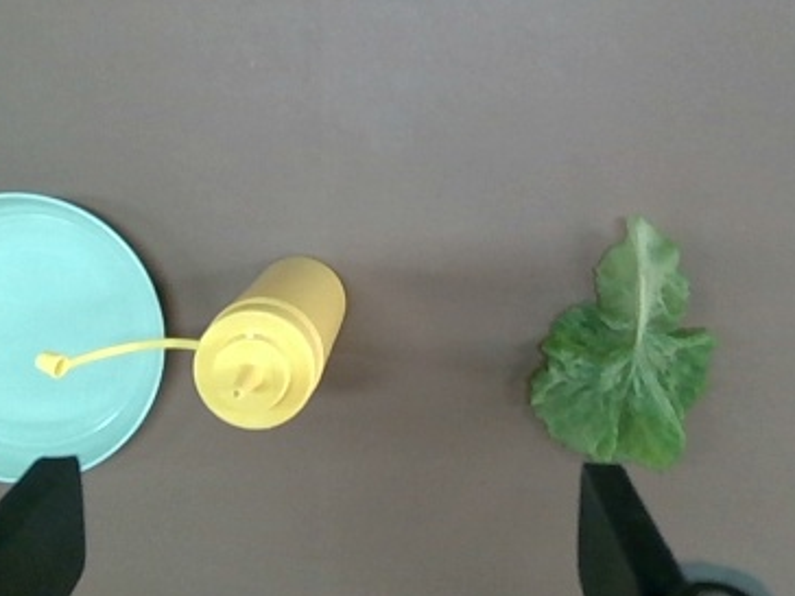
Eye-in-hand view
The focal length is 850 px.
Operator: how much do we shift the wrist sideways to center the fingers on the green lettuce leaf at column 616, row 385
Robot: About 6 inches to the right, I think.
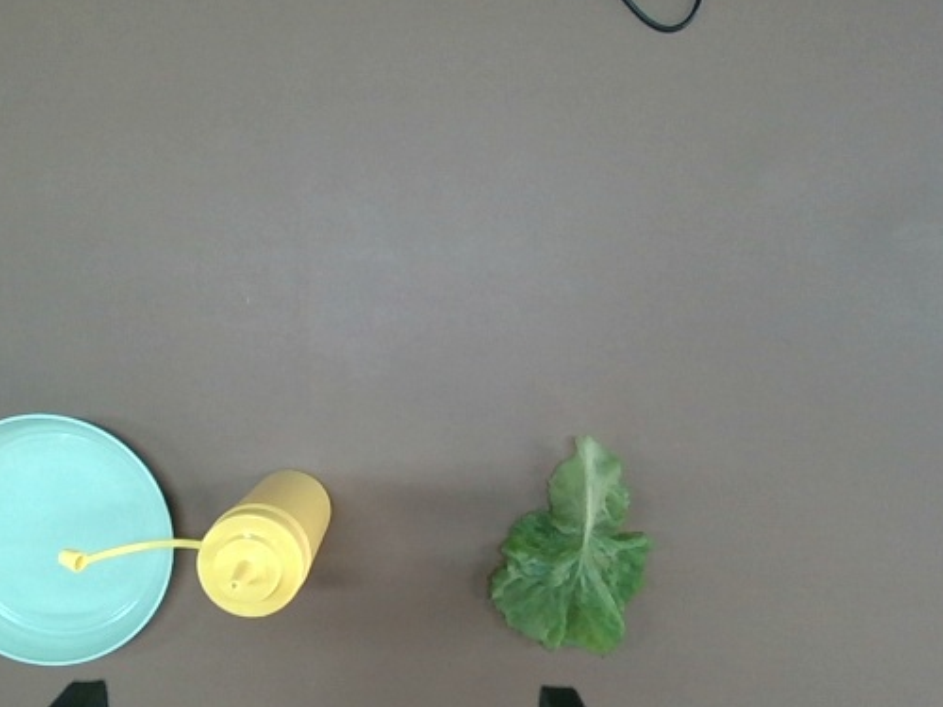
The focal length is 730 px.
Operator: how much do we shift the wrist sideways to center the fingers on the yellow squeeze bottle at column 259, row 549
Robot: About 2 inches to the left, I think.
